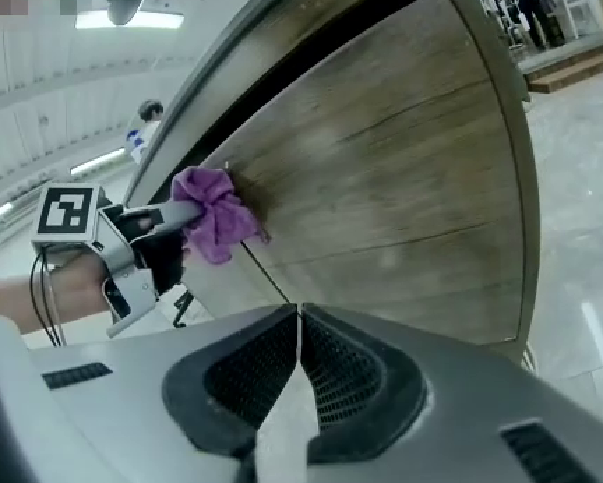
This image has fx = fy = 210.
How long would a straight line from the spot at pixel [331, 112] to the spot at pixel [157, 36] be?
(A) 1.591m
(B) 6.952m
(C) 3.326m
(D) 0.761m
(C)
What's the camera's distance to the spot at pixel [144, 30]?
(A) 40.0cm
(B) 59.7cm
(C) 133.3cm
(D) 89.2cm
(C)
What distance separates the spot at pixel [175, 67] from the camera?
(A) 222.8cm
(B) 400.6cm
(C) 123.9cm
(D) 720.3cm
(A)
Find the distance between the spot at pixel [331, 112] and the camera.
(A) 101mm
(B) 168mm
(B)
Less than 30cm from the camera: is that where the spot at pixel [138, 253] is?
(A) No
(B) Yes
(B)
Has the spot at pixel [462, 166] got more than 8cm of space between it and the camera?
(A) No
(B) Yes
(B)
